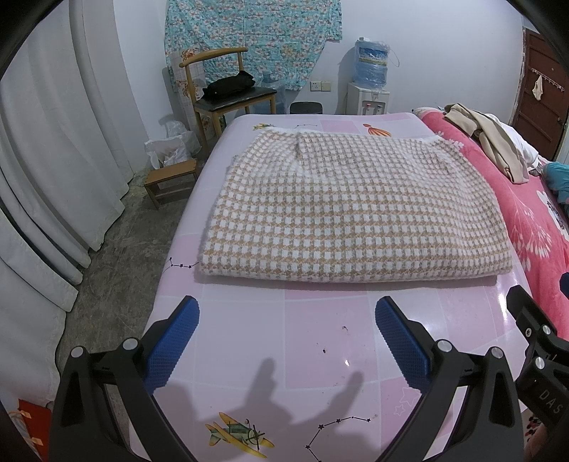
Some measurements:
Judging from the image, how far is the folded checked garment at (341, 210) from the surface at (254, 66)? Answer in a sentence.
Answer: The folded checked garment at (341, 210) and the surface at (254, 66) are 164.9 centimeters apart.
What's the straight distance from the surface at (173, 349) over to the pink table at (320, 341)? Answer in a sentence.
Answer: distance from the surface at (173, 349) to the pink table at (320, 341) is roughly 16.1 centimeters
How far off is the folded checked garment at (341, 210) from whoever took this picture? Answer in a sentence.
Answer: Looking through the camera, the folded checked garment at (341, 210) is about 26.7 centimeters away.
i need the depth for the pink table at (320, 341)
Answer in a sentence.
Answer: The distance from the camera to the pink table at (320, 341) is 19.9 centimeters.
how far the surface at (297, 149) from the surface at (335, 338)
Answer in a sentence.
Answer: Measured point to point, the surface at (297, 149) and the surface at (335, 338) are 33.6 centimeters apart.
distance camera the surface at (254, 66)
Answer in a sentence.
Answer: The estimated depth of the surface at (254, 66) from the camera is 126.9 centimeters.
